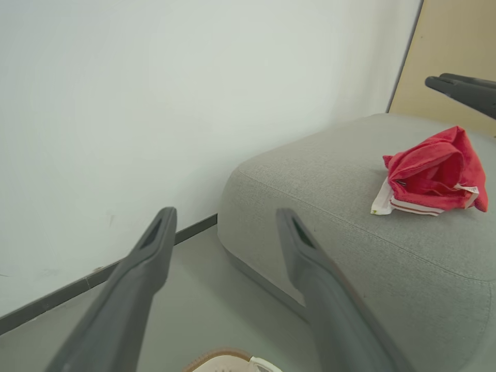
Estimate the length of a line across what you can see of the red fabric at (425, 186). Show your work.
Real size ~ 14.8 cm
Opposite edges: (396, 198), (481, 164)
Size in pixels = sqrt((481 - 396)**2 + (198 - 164)**2) = 92 px
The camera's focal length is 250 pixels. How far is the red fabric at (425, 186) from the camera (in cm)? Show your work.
Distance = focal length * real size / size in pixels = 250 * 14.8 / 92 = 40.2 cm
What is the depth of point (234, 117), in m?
0.828
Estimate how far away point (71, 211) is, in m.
0.599
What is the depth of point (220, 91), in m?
0.747
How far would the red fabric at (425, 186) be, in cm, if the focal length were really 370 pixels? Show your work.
Distance = focal length * real size / size in pixels = 370 * 14.8 / 92 = 59.5 cm
